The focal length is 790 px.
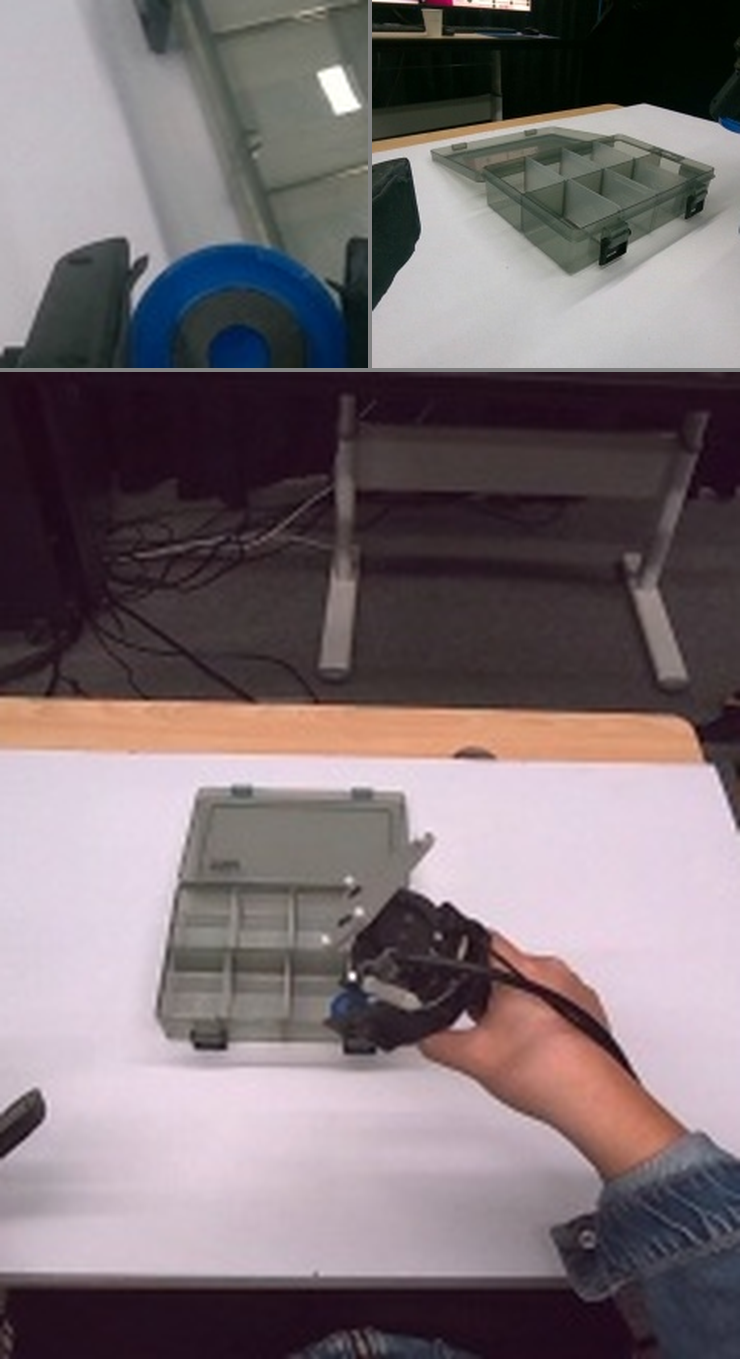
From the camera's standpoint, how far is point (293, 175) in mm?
208

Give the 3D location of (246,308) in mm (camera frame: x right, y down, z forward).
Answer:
(7, 14, 88)

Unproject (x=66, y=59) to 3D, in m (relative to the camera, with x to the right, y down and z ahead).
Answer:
(-0.034, -0.035, 0.229)

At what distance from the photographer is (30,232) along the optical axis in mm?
211

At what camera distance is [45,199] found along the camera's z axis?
21.4cm

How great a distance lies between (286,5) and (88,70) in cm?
6.0

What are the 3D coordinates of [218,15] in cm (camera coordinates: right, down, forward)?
(0.9, -4.6, 22.4)

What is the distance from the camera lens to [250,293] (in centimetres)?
8.8

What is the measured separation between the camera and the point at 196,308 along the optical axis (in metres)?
0.088

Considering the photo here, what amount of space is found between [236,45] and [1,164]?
7.6 centimetres

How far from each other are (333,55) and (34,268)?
0.347 feet

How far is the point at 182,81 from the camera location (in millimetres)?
229

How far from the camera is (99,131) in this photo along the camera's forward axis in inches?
8.74

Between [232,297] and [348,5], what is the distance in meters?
0.169

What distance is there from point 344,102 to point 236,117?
59mm

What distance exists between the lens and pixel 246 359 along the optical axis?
0.289ft

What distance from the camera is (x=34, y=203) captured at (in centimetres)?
21.4
